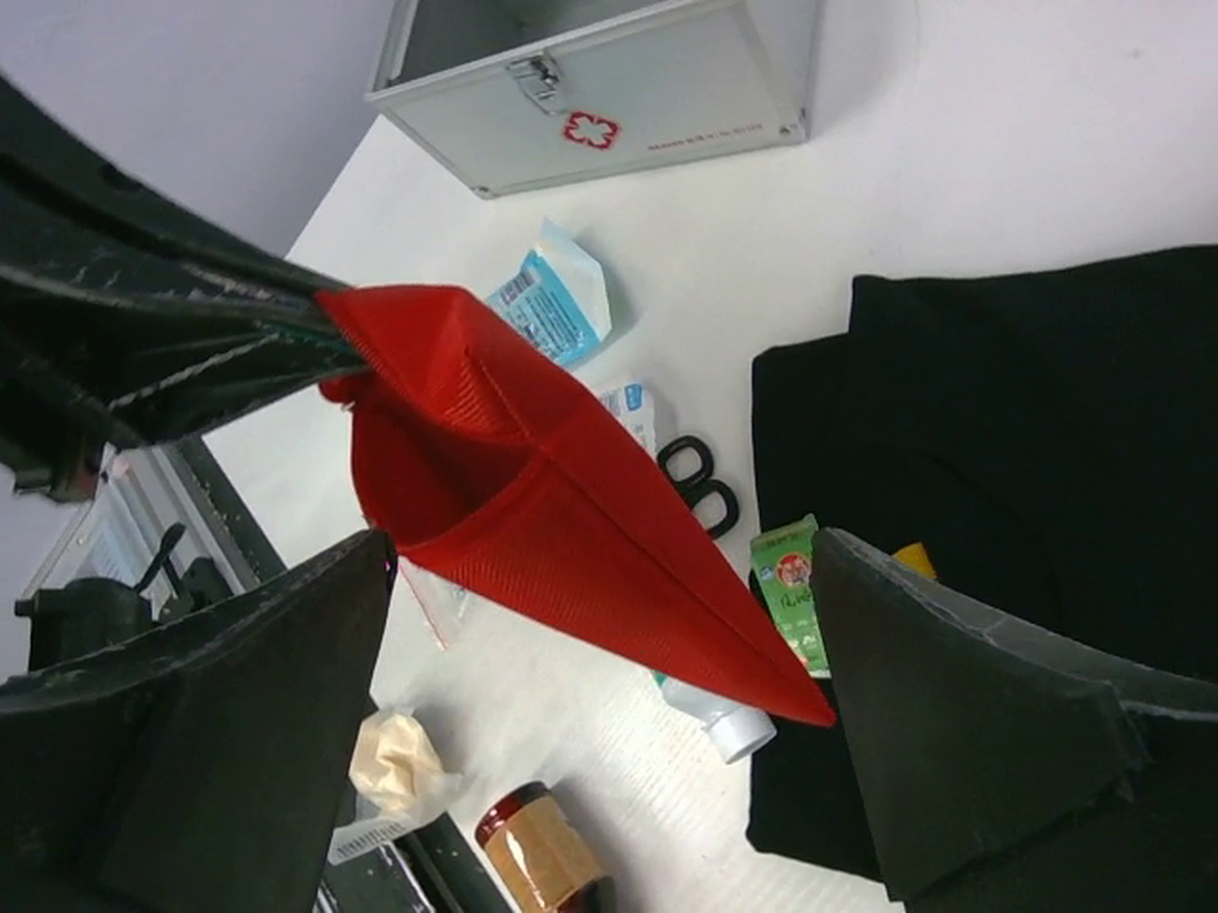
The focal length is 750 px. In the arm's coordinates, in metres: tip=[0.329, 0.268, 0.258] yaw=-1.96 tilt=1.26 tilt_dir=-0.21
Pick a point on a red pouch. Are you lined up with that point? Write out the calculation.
Red pouch: pixel (547, 550)
Spot straight below the gripper: (634, 555)
Gap right in the picture ≈ -0.017 m
Gap up in the picture ≈ 0.002 m
Picture right, in the arm's axes = (cos(yaw), sin(yaw)) = (cos(-1.96), sin(-1.96)) = (-0.379, -0.925)
Picture up, in the arm's axes = (-sin(yaw), cos(yaw)) = (0.925, -0.379)
Move = gap right × picture right + gap up × picture up = -0.017 × (-0.379, -0.925) + 0.002 × (0.925, -0.379) = (0.008, 0.015) m
Goal = tip + move = (0.329, 0.268) + (0.008, 0.015) = (0.337, 0.283) m
Length of the move = √(0.008² + 0.015²) = 0.017 m
Lined up (within 0.02 m)? 0.017 < 0.02, so yes
